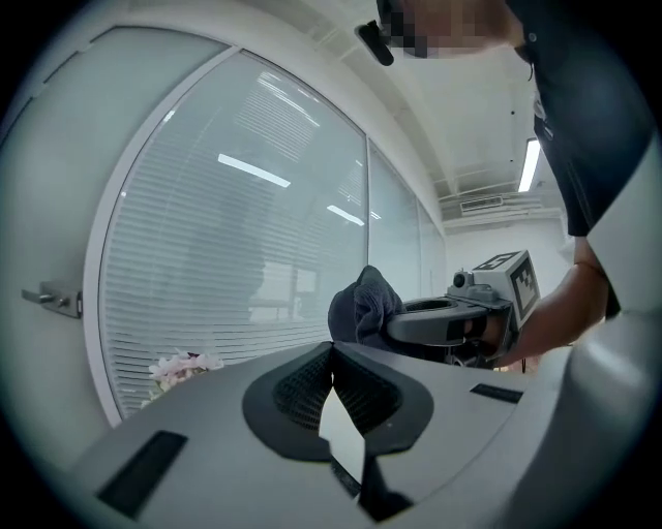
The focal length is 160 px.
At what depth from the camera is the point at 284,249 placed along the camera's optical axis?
21.72 inches

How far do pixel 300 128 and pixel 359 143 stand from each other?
1.733 feet

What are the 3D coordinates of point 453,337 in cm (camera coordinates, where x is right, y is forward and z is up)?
(10.0, 10.3, -5.8)

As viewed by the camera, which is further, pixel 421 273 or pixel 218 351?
pixel 421 273

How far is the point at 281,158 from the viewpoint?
0.547 meters

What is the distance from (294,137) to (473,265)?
3727mm

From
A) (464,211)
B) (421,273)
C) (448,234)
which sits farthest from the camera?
(448,234)

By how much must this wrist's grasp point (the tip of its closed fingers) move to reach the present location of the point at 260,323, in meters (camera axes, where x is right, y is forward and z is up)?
(-0.240, 0.364, -0.134)

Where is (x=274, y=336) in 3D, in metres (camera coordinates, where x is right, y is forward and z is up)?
(-0.195, 0.503, -0.241)

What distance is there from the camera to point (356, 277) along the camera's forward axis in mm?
807

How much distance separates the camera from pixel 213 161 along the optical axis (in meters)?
0.377

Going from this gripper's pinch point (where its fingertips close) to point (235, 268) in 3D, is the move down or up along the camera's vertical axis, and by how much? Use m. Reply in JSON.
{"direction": "up", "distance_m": 0.051}

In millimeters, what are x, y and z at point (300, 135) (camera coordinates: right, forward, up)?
(-144, 608, 625)

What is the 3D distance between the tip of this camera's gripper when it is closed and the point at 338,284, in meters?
0.616

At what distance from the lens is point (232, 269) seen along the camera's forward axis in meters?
0.427

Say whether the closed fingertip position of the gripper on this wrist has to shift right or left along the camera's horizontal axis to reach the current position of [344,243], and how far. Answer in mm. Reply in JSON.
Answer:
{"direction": "right", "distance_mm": 62}

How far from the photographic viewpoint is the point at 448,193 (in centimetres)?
265.6

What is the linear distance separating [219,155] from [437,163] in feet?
10.437

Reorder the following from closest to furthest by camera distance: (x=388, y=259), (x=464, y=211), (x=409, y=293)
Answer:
(x=388, y=259) → (x=409, y=293) → (x=464, y=211)

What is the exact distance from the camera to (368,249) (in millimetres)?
890

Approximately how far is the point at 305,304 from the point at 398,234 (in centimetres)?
99.6

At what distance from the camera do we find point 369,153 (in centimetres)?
100.9

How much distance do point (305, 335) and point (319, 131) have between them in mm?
1009

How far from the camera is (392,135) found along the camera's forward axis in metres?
1.398

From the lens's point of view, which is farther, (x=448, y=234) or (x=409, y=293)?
(x=448, y=234)

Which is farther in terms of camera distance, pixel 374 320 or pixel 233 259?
pixel 233 259

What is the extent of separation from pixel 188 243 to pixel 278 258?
285mm
